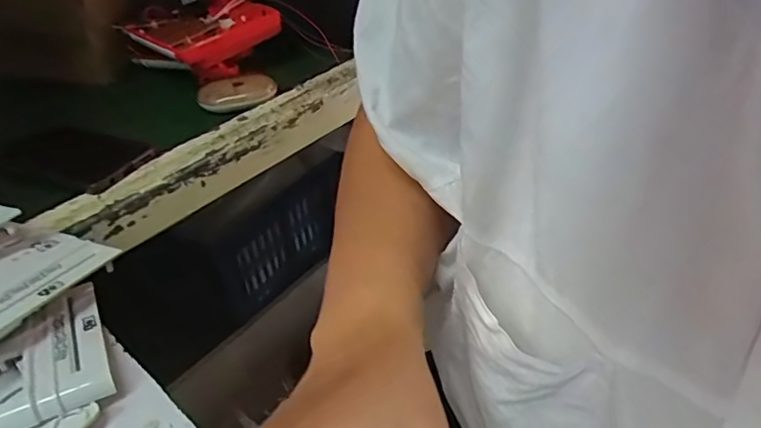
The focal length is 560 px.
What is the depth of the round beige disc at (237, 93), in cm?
63.8
